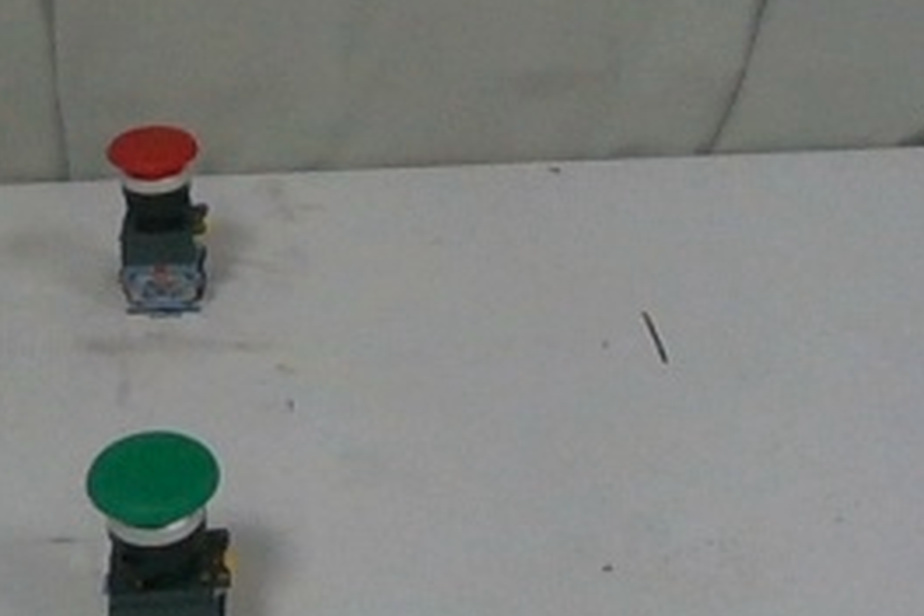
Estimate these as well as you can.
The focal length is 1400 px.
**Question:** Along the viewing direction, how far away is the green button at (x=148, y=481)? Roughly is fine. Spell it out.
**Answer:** sixteen inches

